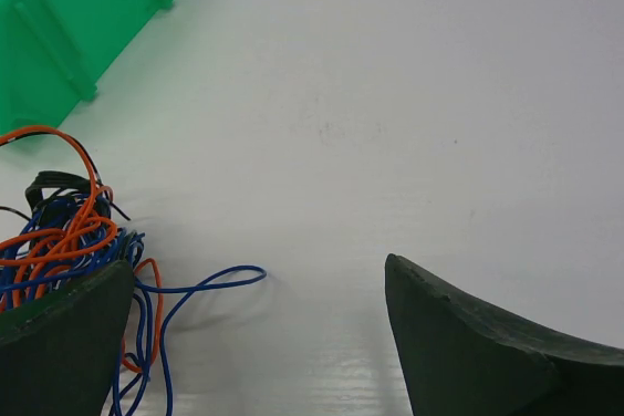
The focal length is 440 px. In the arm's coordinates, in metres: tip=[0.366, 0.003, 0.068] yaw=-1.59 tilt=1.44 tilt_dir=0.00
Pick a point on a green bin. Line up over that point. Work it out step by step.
Green bin: at (22, 23)
Spot straight below the gripper: (276, 316)
Error right in the image ≈ -0.112 m
Error up in the image ≈ 0.126 m
Image right, in the arm's axes = (cos(yaw), sin(yaw)) = (cos(-1.59), sin(-1.59)) = (-0.019, -1.000)
Image up, in the arm's axes = (-sin(yaw), cos(yaw)) = (1.000, -0.019)
Move = error right × image right + error up × image up = -0.112 × (-0.019, -1.000) + 0.126 × (1.000, -0.019) = (0.128, 0.110) m
Target = tip + move = (0.366, 0.003) + (0.128, 0.110) = (0.494, 0.113) m
Length of the move = √(0.128² + 0.110²) = 0.169 m
Lined up already (within 0.02 m)? 0.169 ≥ 0.02, so no
